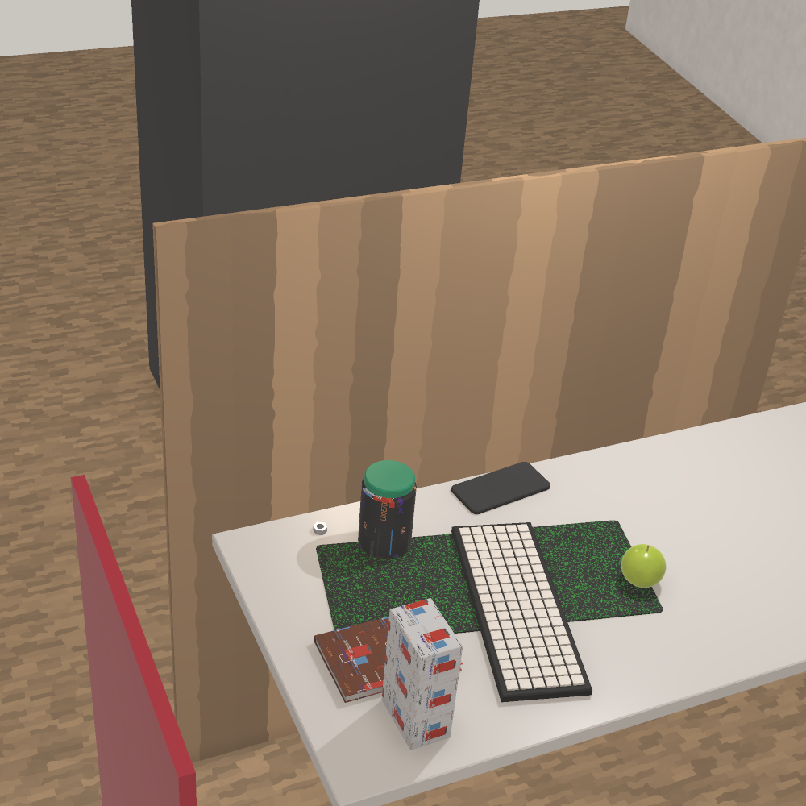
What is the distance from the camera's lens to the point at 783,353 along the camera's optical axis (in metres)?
4.188

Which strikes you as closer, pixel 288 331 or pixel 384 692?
pixel 384 692

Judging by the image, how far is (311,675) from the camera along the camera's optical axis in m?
1.827

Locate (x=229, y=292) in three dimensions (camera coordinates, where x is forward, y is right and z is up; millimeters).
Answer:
(2100, -278, 176)

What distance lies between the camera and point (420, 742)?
1731 mm

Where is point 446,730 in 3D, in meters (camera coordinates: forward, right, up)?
(1.740, 0.057, -0.435)

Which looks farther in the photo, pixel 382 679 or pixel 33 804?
pixel 33 804

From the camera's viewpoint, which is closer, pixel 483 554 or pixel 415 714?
pixel 415 714

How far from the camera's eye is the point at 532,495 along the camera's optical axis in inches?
85.97

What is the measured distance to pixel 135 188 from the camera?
4804mm

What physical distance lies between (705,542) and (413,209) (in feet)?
2.364

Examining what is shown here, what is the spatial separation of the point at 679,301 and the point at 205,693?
3.972 feet

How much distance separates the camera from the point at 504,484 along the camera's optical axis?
2.191 meters

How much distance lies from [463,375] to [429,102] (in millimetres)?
899

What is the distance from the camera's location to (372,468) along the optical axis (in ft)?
6.524

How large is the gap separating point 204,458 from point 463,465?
535 mm

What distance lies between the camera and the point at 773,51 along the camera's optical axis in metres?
5.402
